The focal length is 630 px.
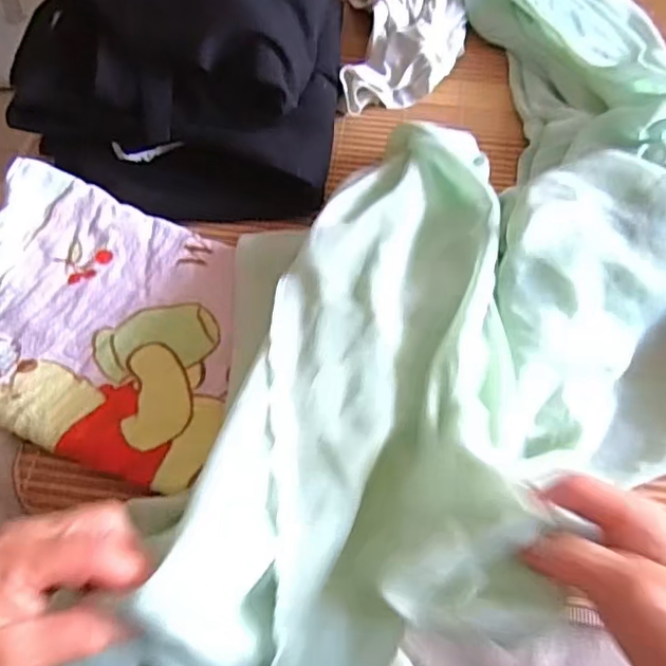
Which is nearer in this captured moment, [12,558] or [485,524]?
[12,558]

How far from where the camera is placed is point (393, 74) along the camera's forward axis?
61.1 cm

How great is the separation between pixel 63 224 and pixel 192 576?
32.7 centimetres

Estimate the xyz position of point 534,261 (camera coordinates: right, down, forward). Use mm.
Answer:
(128, -44, 409)

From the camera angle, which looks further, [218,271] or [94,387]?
[218,271]

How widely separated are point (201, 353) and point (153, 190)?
0.208 m

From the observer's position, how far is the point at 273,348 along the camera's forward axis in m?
0.364

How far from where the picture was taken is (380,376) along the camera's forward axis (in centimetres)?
35.8

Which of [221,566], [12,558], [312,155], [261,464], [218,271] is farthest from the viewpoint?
[312,155]

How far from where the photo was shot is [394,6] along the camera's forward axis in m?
0.649

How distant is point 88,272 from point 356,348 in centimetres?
23.2

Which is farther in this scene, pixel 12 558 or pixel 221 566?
pixel 221 566

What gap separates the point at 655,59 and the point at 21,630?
702 millimetres

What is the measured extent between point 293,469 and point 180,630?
3.58 inches

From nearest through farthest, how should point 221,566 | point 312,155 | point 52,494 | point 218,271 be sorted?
point 221,566, point 52,494, point 218,271, point 312,155

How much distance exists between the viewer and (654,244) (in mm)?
423

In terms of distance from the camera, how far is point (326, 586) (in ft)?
1.002

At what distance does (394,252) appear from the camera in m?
0.419

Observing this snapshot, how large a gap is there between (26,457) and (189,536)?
0.642 feet

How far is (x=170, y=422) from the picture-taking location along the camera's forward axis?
16.26 inches

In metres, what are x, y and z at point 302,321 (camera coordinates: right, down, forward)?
(-0.019, -0.006, 0.384)

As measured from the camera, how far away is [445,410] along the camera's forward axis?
0.336 m

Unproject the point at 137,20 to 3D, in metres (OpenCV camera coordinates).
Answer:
(-0.155, -0.245, 0.505)
